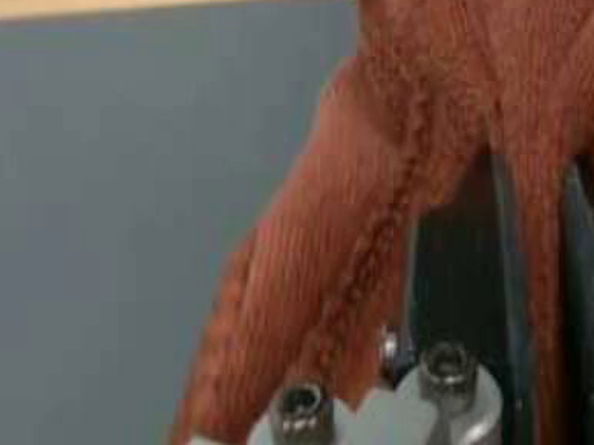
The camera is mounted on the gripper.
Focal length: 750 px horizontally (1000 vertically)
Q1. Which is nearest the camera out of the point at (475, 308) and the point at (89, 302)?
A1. the point at (475, 308)

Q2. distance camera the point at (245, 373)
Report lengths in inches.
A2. about 5.1 inches

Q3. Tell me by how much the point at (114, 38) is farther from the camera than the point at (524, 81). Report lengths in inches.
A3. about 13.7 inches

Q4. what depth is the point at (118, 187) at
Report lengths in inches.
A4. about 15.3 inches

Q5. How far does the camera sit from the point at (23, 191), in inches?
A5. about 16.5 inches

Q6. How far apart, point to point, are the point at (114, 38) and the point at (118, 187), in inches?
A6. about 4.6 inches

